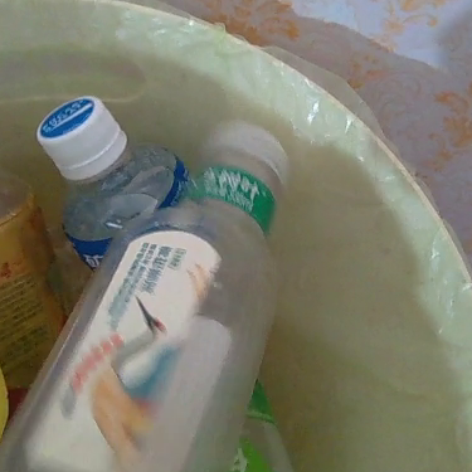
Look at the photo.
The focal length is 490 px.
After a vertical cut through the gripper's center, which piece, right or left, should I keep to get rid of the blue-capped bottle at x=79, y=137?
Right.

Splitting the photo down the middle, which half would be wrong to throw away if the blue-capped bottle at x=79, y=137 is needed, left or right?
Left.

